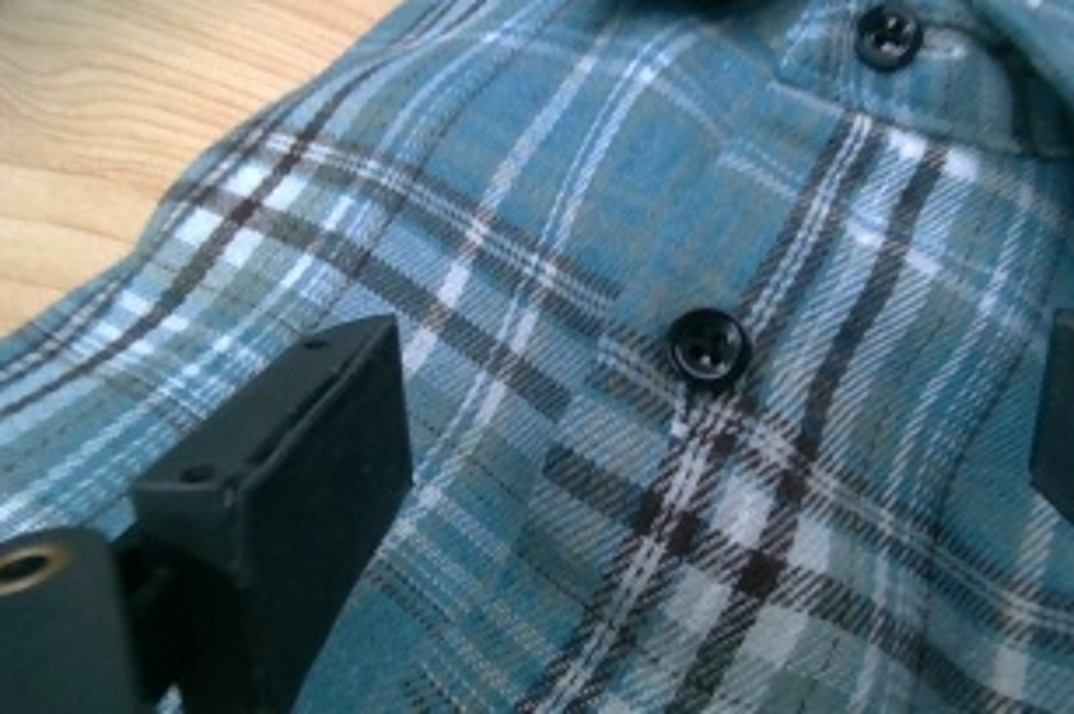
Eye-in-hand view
width of the dark button seen at [704, 337]? Use m. Reply in plain English.
Answer:
Width-wise, the dark button seen at [704, 337] comes in at 0.011 metres.
From the camera's point of view, which is nearer: the plaid shirt or the dark button seen at [704, 337]? Reply in plain English.
Answer:
Of the plaid shirt and the dark button seen at [704, 337], nearest the camera position is the dark button.
